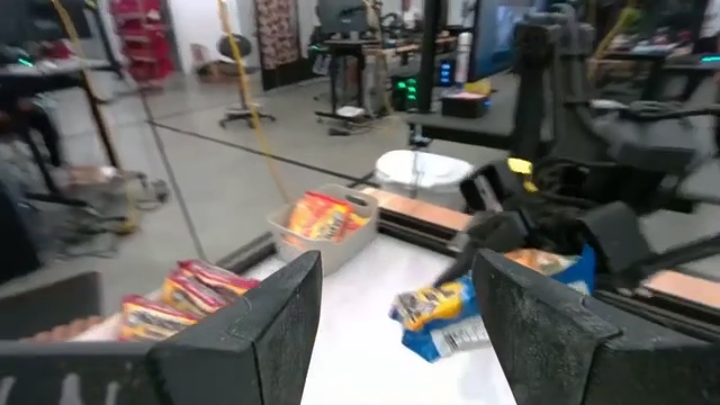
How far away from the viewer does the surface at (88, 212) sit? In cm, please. ~252.3 cm
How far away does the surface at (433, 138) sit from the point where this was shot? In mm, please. ~1075 mm
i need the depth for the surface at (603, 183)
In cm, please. ~30.0 cm
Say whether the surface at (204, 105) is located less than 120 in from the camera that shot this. no
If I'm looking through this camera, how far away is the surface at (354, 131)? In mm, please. ~4323 mm
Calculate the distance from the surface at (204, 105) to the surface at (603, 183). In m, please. ~5.829 m
